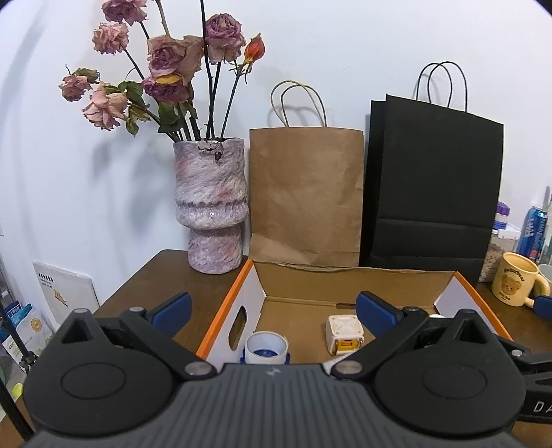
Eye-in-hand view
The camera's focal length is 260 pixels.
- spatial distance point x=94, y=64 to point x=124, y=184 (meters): 0.364
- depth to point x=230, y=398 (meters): 0.048
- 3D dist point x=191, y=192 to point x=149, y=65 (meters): 0.215
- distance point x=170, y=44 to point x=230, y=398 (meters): 0.353
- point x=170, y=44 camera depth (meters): 0.241
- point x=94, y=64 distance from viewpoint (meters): 0.450
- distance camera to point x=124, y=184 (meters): 0.558
